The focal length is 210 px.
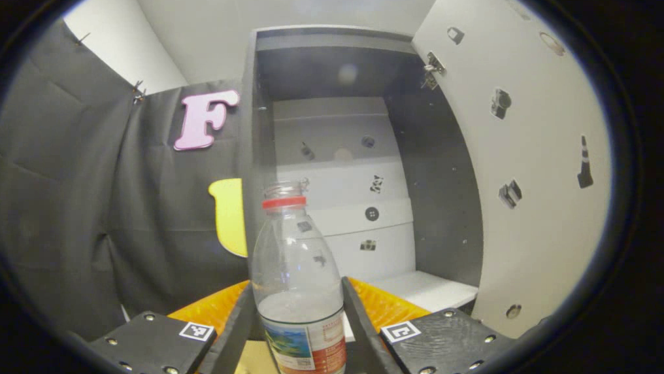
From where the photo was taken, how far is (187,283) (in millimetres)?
560

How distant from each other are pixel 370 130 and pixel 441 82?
0.31 m

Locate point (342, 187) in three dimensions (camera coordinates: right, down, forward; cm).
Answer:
(2.8, 0.3, 57.5)

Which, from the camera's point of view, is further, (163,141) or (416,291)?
(163,141)

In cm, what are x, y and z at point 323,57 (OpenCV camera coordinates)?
(-0.8, -33.6, 39.4)

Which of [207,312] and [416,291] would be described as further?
[416,291]

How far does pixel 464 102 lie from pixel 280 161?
0.49m

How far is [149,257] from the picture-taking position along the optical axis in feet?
1.75

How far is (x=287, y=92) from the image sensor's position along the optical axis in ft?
1.84

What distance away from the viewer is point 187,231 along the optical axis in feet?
1.99

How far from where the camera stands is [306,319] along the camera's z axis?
0.319 feet

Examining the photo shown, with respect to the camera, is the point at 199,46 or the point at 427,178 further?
the point at 199,46

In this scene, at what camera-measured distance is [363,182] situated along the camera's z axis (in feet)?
1.92

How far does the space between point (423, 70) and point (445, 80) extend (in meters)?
0.09

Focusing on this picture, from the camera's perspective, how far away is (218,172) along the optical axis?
2.270 feet

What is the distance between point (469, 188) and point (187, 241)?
33.17 inches

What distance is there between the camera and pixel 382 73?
487mm

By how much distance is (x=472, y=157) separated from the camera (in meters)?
0.31

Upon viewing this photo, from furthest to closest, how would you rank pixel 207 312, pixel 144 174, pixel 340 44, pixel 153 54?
pixel 153 54 → pixel 144 174 → pixel 340 44 → pixel 207 312

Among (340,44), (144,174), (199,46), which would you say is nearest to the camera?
(340,44)

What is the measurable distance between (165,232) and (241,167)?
64.1 centimetres

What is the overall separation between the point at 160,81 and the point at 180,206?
183.1 cm

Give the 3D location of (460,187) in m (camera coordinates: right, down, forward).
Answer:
(0.259, 0.006, 0.362)
